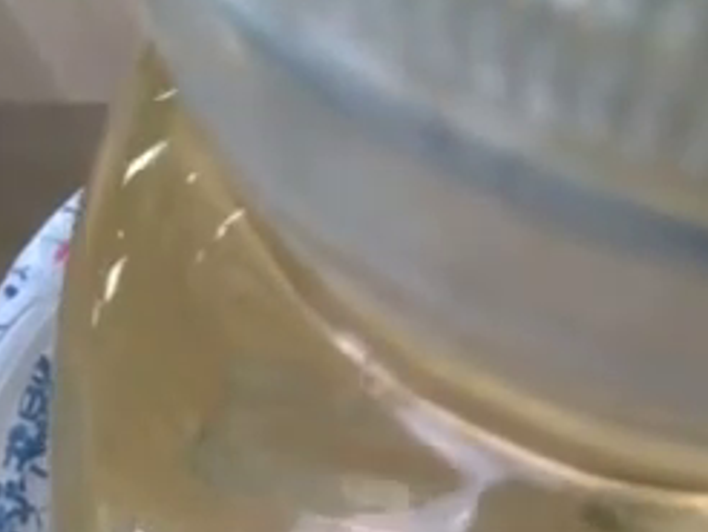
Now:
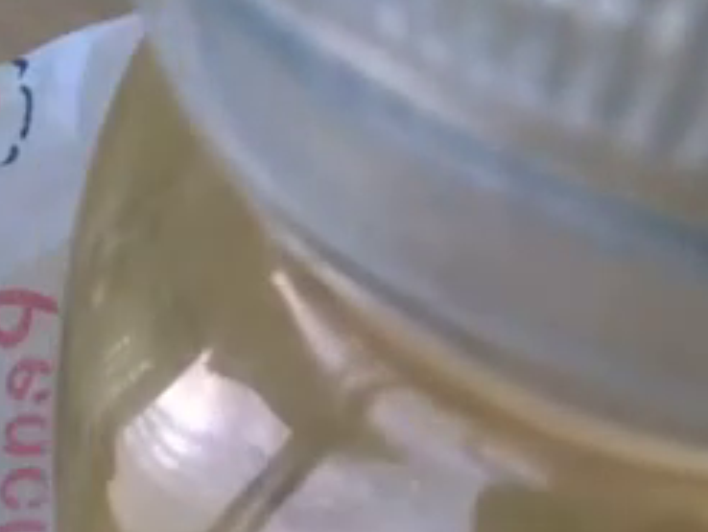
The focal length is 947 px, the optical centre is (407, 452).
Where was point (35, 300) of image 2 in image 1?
out of view
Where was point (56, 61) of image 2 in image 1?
out of view
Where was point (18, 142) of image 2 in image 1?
out of view
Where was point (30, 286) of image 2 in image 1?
out of view
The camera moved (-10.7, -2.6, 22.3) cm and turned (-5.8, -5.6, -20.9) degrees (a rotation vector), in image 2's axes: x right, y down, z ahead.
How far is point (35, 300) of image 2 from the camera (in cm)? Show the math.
Match in image 1: out of view, so can't triangulate
Depth by eye ≈ 20.8 cm
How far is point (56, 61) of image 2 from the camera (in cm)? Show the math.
Match in image 1: out of view, so can't triangulate
Depth by eye ≈ 19.8 cm
